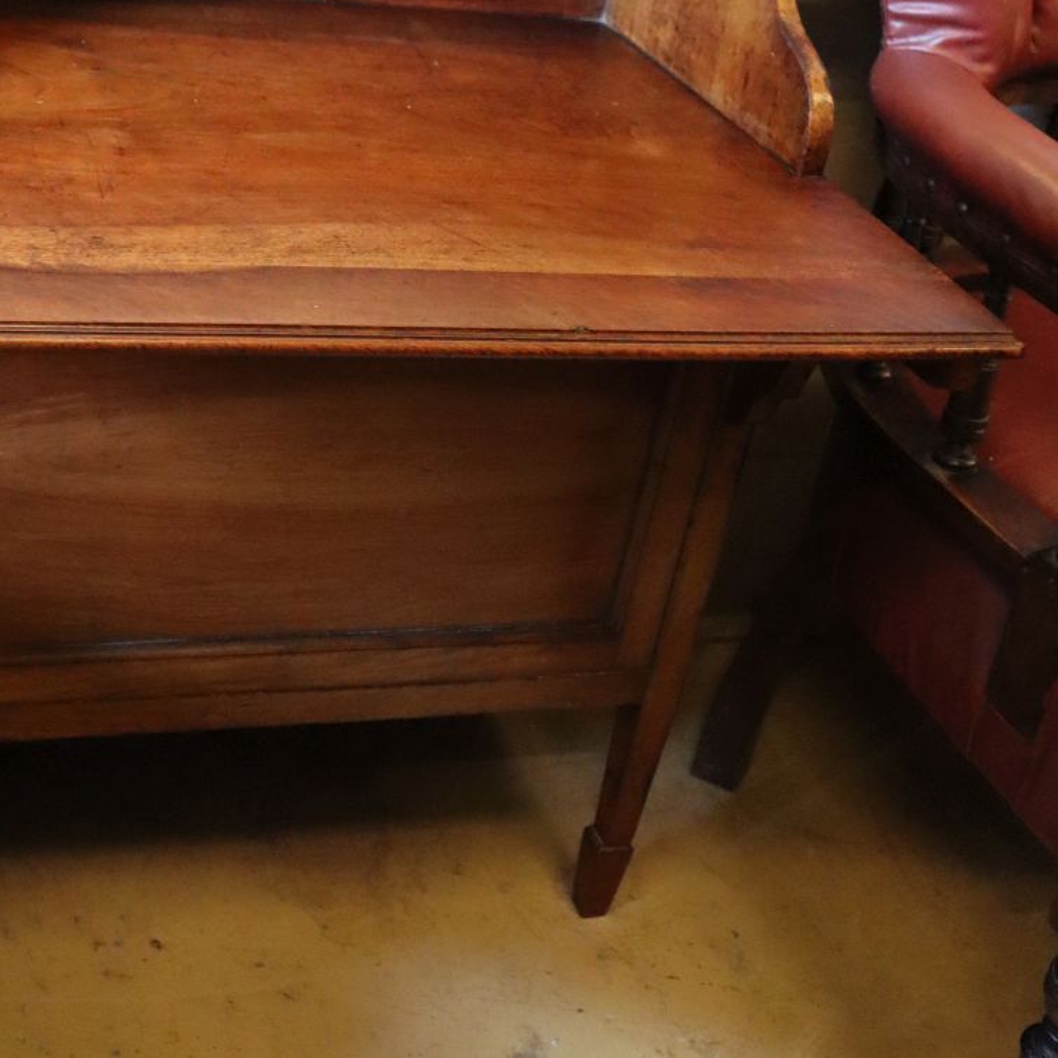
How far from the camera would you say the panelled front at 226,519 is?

1.79 m

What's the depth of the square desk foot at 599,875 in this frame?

2.06 m

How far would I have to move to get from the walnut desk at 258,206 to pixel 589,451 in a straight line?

0.32 m

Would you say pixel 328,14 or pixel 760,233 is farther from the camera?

Pixel 328,14

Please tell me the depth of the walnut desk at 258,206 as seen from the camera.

1.69 m

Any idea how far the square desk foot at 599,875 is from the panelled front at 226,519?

0.47 m

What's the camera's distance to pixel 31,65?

1.84 m

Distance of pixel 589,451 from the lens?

1.85 m

